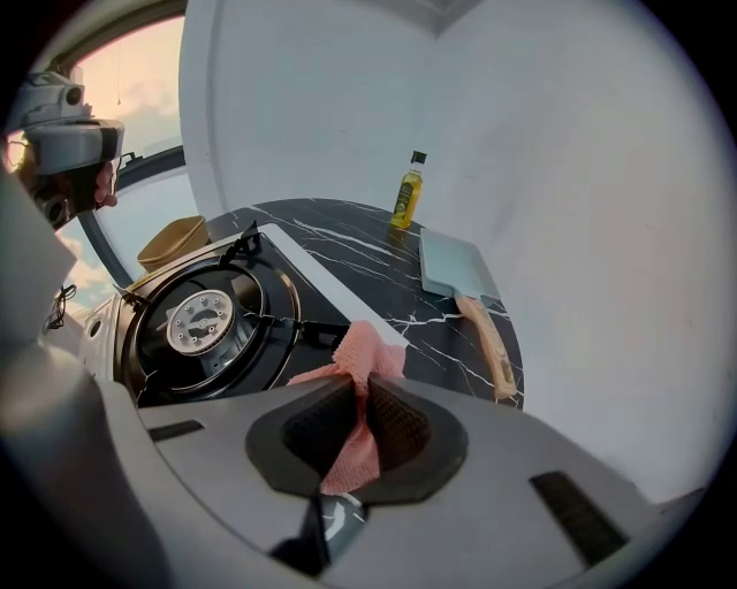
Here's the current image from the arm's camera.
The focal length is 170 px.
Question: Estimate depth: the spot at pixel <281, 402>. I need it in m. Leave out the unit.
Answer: 0.065

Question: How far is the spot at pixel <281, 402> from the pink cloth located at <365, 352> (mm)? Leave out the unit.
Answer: 58

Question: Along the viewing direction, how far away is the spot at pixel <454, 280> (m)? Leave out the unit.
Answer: 0.334

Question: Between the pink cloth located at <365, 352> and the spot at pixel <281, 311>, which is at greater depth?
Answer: spot at pixel <281, 311>

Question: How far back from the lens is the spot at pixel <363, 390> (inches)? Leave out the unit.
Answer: 3.9

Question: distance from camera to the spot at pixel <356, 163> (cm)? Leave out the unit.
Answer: 74.1

